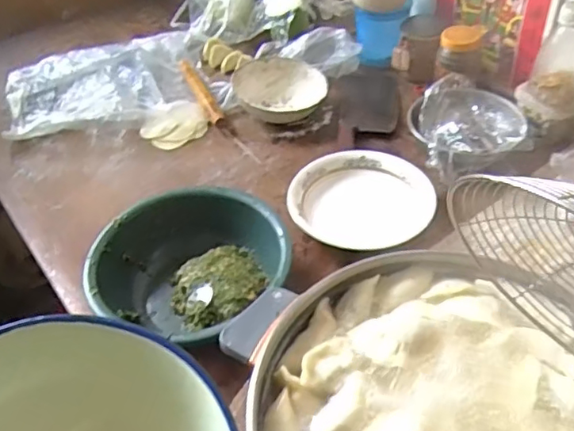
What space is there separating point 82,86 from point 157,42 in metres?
0.21

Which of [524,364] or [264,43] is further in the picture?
[264,43]

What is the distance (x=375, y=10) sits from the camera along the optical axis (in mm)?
1005

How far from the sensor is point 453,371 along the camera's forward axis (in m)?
0.42

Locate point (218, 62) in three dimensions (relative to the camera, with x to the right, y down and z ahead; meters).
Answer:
(-0.131, -0.294, 1.102)

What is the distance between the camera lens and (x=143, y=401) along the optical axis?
0.35 metres

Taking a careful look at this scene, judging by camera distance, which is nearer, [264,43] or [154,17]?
[264,43]

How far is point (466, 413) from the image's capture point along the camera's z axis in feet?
1.31

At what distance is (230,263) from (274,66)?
444 mm

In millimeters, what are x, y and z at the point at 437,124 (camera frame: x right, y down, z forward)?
(226, -136, 864)

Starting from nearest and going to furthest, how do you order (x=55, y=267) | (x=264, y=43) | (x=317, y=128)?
(x=55, y=267), (x=317, y=128), (x=264, y=43)

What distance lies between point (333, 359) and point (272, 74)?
0.68 meters

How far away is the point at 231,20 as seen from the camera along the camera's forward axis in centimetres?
116.6

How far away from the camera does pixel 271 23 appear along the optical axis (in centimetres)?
109.4

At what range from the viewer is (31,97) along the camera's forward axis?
1025 mm

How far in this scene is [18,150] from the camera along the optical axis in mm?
948

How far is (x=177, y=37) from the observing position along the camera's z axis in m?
1.16

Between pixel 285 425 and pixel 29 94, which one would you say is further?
pixel 29 94

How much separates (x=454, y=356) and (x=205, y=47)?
874mm

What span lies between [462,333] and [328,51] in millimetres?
719

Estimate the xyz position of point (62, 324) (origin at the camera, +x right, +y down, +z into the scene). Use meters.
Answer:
(-0.133, 0.065, 0.341)

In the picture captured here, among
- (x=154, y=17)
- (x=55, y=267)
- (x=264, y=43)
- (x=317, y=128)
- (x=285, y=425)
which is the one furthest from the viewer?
(x=154, y=17)

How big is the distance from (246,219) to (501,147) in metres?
0.36
